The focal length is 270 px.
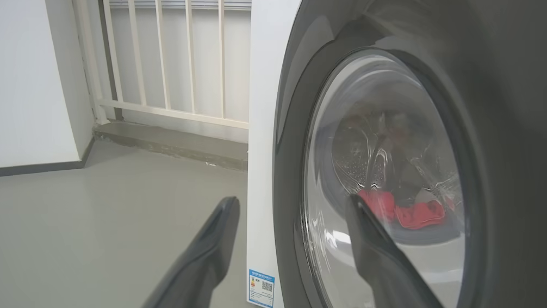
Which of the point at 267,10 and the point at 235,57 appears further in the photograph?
the point at 235,57

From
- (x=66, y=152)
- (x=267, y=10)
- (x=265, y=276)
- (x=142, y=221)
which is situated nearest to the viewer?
(x=267, y=10)

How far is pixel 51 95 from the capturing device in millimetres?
1333

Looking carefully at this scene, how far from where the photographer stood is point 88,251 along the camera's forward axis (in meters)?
0.864

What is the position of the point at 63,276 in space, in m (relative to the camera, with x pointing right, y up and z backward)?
(-0.600, -0.351, -0.765)

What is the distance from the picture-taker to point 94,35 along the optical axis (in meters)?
1.488

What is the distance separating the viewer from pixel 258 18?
0.421m

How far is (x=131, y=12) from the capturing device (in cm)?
135.0

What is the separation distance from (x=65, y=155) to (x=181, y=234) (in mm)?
964

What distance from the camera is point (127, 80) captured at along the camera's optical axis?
5.113 ft

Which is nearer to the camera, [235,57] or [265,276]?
[265,276]

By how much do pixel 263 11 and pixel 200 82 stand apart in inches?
40.53

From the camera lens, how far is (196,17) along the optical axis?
1238mm

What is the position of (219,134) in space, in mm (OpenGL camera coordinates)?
(-303, 110, -1549)

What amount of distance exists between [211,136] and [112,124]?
0.679m

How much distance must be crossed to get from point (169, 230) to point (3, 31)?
119.6 centimetres

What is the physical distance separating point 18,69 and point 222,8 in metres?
1.006

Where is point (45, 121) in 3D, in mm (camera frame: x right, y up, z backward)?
(-1138, 165, -1363)

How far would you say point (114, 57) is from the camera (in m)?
1.501

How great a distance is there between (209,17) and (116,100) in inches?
32.62

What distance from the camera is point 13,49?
1.226 m

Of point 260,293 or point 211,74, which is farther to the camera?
point 211,74

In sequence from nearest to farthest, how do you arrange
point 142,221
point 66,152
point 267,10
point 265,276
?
point 267,10 < point 265,276 < point 142,221 < point 66,152
